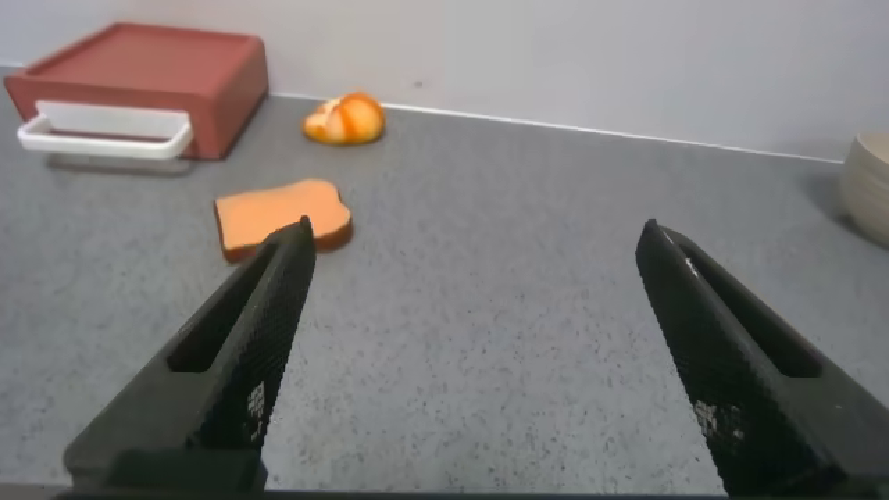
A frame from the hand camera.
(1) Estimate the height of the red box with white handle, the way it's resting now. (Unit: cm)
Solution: About 8.0 centimeters.
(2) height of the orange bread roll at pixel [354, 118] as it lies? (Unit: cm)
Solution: About 4.9 centimeters.
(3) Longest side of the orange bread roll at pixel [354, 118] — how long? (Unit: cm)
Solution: About 9.4 centimeters.
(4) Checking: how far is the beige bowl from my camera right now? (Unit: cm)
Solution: About 52.4 centimeters.
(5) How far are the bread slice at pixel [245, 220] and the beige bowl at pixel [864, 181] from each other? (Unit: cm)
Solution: About 68.7 centimeters.
